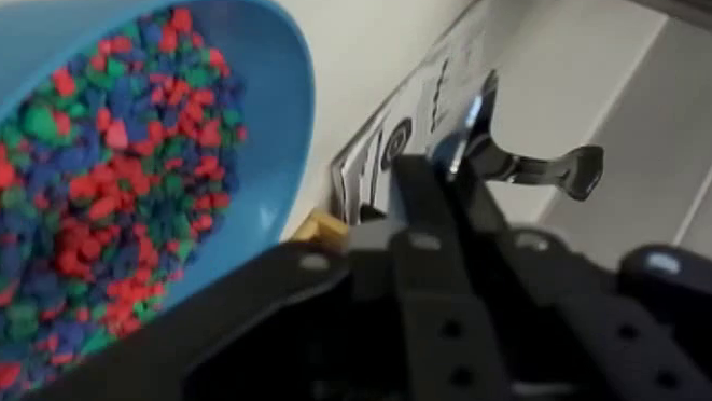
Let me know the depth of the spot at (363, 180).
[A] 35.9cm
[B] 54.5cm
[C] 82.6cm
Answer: B
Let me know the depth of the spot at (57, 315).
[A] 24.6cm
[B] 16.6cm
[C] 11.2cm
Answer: A
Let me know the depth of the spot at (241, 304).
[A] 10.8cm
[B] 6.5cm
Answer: A
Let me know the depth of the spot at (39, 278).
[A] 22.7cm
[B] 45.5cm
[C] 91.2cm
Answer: A
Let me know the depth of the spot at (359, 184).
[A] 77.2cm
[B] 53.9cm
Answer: B
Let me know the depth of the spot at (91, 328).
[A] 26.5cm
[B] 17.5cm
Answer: A
